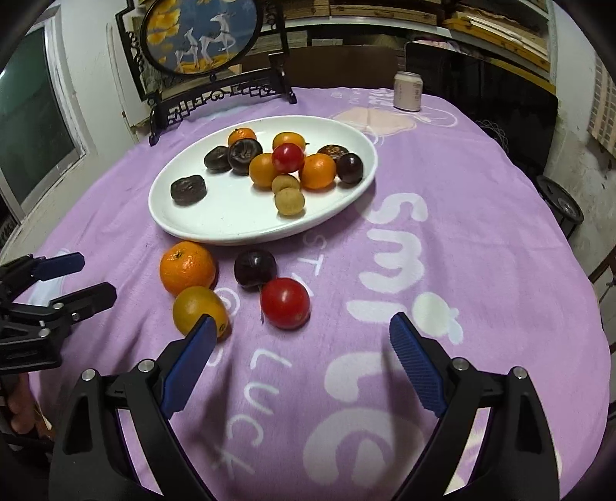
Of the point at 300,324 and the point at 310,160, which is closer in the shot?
the point at 300,324

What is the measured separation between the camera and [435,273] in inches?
6.22

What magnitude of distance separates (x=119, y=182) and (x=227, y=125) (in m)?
0.255

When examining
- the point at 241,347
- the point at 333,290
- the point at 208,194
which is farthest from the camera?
the point at 208,194

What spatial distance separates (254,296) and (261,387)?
65 mm

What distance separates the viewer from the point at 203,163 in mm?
290

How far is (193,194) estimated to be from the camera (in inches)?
8.86

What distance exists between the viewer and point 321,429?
0.104 meters

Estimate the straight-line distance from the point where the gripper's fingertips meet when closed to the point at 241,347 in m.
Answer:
0.051

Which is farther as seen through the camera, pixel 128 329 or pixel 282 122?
pixel 282 122

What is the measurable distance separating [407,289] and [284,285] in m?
0.085

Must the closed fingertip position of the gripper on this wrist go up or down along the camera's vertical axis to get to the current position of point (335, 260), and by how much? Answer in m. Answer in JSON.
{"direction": "up", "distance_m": 0.030}

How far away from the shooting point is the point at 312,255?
0.605 feet

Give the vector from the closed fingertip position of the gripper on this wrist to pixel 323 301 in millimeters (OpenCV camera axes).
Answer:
(11, -3, 29)

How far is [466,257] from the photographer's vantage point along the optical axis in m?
0.163

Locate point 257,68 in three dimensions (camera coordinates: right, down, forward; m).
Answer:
(-0.257, -0.991, 0.974)

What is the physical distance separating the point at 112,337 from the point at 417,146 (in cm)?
42.3

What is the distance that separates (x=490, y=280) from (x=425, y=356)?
4.91 inches

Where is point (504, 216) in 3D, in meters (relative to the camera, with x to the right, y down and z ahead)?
(0.214, -0.038, 0.185)

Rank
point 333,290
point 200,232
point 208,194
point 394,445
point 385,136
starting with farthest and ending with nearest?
point 385,136 > point 208,194 > point 200,232 > point 333,290 > point 394,445

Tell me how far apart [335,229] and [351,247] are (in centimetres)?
2.4

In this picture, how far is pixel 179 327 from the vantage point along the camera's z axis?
0.426 feet

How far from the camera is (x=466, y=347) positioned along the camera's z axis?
0.388 ft

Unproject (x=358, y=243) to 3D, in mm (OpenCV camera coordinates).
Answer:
(43, -7, 189)

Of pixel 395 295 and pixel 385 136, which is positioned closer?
pixel 395 295

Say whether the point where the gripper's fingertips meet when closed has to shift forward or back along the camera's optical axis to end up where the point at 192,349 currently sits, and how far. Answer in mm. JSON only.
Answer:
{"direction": "back", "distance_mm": 44}

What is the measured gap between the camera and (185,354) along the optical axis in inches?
3.11
